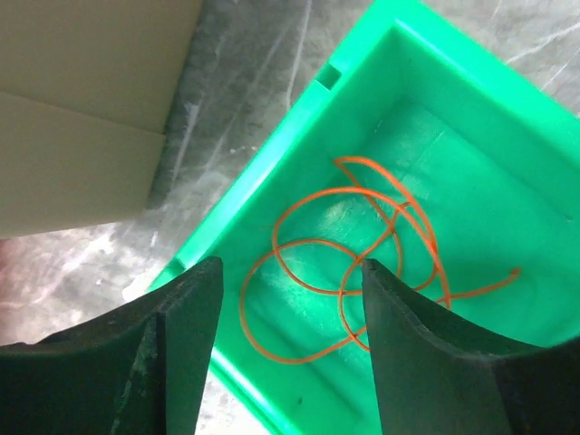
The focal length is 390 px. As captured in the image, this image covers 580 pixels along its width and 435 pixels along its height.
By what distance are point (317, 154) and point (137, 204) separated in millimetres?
122

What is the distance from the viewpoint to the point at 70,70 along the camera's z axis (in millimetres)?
150

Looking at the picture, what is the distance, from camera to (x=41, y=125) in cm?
14.7

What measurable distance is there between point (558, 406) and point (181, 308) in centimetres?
8.3

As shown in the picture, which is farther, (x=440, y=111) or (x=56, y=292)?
(x=56, y=292)

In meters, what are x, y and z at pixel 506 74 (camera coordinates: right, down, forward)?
(0.064, -0.042, 0.113)

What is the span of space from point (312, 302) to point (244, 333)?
4.0 cm

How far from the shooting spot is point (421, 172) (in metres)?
0.194

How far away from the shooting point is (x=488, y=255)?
0.613 feet

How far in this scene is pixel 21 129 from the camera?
140 millimetres

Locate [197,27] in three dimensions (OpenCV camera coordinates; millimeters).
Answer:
(-54, -111, 231)

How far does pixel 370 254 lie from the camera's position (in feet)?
0.668

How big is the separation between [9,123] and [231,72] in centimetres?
12.2

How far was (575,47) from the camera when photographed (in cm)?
17.4

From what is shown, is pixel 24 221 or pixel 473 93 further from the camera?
pixel 24 221

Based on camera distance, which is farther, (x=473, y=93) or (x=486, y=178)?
(x=486, y=178)

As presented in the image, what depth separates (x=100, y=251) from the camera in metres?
0.261

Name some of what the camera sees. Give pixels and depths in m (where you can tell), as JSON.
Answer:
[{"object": "green bin", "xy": [495, 86], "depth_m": 0.115}, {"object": "single orange cable", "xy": [357, 258]}]
